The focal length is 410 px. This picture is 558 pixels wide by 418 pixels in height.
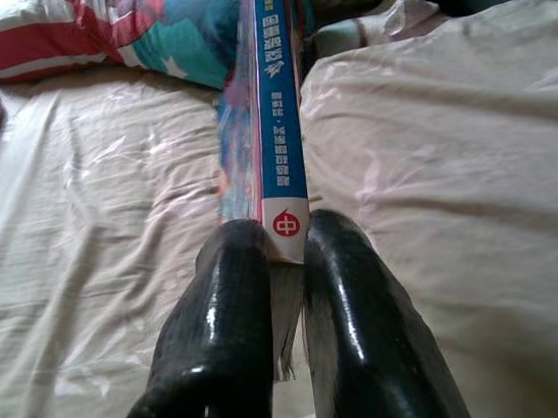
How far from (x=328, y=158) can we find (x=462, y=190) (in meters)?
0.171

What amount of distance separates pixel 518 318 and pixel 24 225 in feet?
2.136

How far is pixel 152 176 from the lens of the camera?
25.51 inches

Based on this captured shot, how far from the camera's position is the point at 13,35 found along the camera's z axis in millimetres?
881

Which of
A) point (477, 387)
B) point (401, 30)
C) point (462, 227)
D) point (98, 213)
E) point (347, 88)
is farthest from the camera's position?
point (401, 30)

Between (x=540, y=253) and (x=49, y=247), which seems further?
(x=49, y=247)

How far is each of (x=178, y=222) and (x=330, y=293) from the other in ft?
1.701

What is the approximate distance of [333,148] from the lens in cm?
49.3

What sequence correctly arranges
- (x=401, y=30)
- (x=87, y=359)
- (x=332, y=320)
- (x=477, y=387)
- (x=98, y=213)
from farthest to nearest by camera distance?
1. (x=401, y=30)
2. (x=98, y=213)
3. (x=87, y=359)
4. (x=477, y=387)
5. (x=332, y=320)

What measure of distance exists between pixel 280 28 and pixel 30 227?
0.612 meters

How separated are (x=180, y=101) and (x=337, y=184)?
0.447m

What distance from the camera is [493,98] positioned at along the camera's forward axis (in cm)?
43.3

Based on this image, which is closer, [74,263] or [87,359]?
[87,359]

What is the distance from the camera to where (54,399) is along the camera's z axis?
40.1 centimetres

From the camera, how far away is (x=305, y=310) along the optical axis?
3.61 inches

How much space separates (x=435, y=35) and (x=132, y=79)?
62.2cm

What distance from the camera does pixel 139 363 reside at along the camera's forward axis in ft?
1.372

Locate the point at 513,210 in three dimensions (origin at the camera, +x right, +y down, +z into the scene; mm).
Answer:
(189, 1, 335)

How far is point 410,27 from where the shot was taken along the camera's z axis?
0.736 metres

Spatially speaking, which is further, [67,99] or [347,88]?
[67,99]

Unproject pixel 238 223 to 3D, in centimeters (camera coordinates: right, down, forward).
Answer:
(-0.9, 0.3, 8.6)

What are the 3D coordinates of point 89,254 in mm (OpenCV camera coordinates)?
(-262, 62, 539)

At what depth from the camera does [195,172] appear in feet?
2.090
